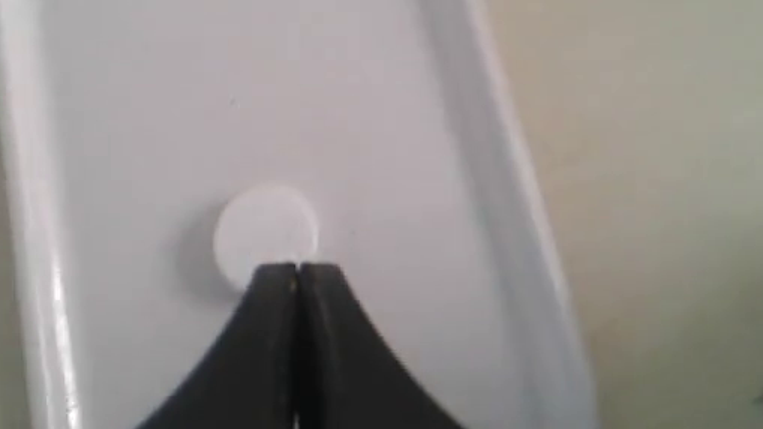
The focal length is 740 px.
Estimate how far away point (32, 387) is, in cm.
27.6
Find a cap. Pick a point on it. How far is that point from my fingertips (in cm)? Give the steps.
Where the fingertips would meet: at (307, 319), depth ≈ 12.0 cm
Cap: at (266, 234), depth ≈ 28.7 cm
Ahead = object depth - fingertip depth = 28.7 - 12.0 = 16.7 cm
Right of the fingertips ≈ -1.4 cm
Down from the fingertips ≈ 1.2 cm
Straight-line distance = sqrt(ahead^2 + right^2 + down^2) = sqrt(16.7^2 + (-1.4)^2 + 1.2^2) = 16.8 cm
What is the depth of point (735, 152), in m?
0.289
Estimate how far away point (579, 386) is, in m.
0.269
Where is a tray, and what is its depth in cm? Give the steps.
Pixel: (197, 21)
Opposite edges: (10, 215), (528, 157)
Apparent size = sqrt((528 - 10)^2 + (215 - 157)^2) = 521 px
Actual size ≈ 20.2 cm
Distance from the camera = focal length * actual size / apparent size = 740 * 20.2 / 521 = 28.7 cm
